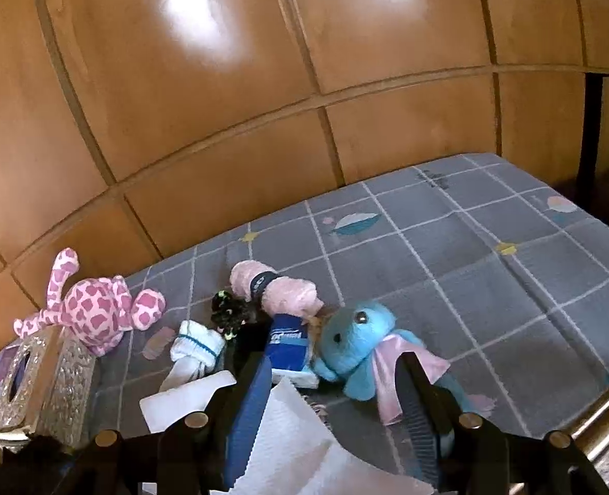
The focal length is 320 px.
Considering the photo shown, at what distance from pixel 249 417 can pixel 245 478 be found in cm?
16.7

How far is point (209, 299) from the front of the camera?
1.397 feet

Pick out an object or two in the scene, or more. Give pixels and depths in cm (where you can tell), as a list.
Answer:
- white paper towel (319, 477): 18.8 cm
- pink rolled cloth (278, 288): 34.4 cm
- silver tissue box (43, 384)
- wooden wardrobe (262, 69): 45.6 cm
- pink spotted plush (92, 304): 34.5 cm
- blue plush toy (358, 335): 23.2 cm

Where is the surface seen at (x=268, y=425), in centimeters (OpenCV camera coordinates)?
(-3.1, 14.1, 22.4)

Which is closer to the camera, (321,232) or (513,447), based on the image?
(513,447)

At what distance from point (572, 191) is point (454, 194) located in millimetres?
649

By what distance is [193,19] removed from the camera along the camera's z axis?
0.384 metres

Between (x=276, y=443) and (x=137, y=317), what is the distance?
281 millimetres

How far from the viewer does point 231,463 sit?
0.212ft

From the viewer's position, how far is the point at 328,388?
26.7 centimetres

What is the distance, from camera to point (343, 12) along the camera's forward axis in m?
0.418

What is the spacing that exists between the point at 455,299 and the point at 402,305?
0.188 ft

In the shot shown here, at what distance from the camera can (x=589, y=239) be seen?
29.1 centimetres

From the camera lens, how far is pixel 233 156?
526 millimetres

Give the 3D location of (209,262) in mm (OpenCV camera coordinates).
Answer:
(-154, 22, 497)

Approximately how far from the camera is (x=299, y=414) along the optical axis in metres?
0.228

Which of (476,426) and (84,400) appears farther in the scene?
(84,400)

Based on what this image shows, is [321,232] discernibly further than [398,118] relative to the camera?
No
